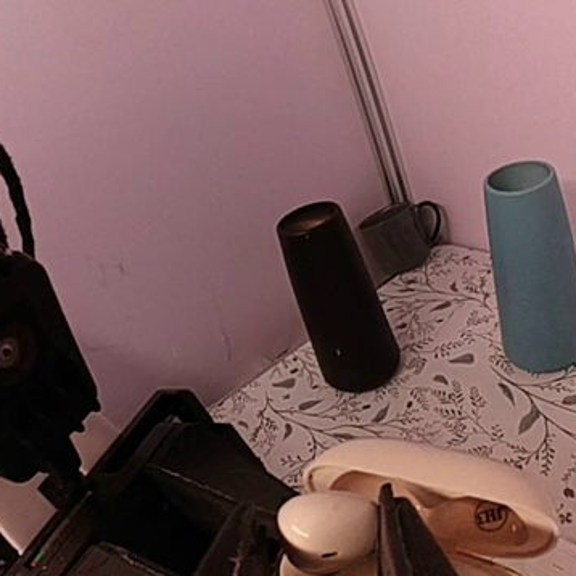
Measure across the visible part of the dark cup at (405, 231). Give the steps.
Actual size: about 10.3 cm
Edges: (391, 204), (421, 263)
Size in pixels = sqrt((421 - 391)^2 + (263 - 204)^2) = 66 px
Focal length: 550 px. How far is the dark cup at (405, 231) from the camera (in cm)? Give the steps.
Depth = focal length * actual size / size in pixels = 550 * 10.3 / 66 = 85.8 cm
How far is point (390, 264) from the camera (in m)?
0.837
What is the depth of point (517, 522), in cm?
9.0
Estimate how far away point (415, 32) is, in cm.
69.9
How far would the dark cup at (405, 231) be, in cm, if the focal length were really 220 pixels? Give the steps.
Depth = focal length * actual size / size in pixels = 220 * 10.3 / 66 = 34.3 cm
